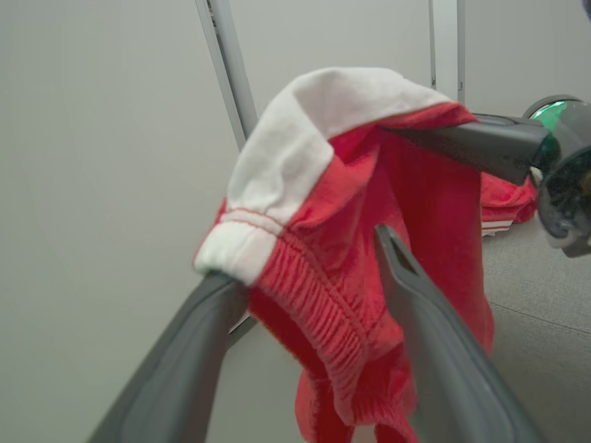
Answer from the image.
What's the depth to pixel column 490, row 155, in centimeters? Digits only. 12.5
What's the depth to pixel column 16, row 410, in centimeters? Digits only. 52.8
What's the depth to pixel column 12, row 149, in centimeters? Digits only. 46.8
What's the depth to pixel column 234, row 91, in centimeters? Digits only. 71.5
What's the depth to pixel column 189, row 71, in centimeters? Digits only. 62.3
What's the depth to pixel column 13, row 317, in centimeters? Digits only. 50.8
